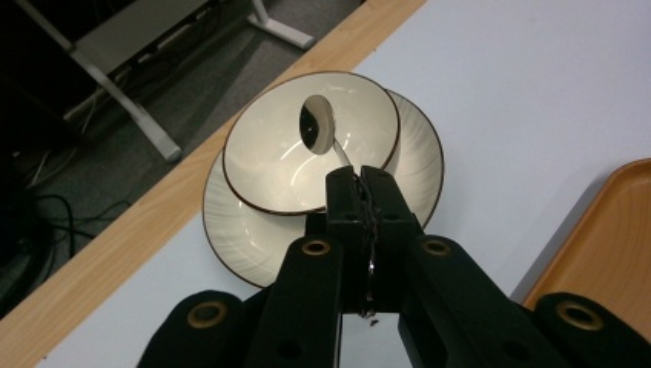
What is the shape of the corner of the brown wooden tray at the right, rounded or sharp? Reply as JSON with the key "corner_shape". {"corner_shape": "rounded"}
Looking at this photo, what's the depth of the spot at column 281, row 163? 24.7 centimetres.
Of the spot at column 186, row 138 and the matching shallow plate at column 247, row 236, which has the smaller depth? The matching shallow plate at column 247, row 236.
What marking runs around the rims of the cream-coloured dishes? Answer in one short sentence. A thin dark brown line runs around their rims.
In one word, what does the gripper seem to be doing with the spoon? Holding
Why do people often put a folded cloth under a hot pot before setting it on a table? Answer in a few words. To protect the table from heat
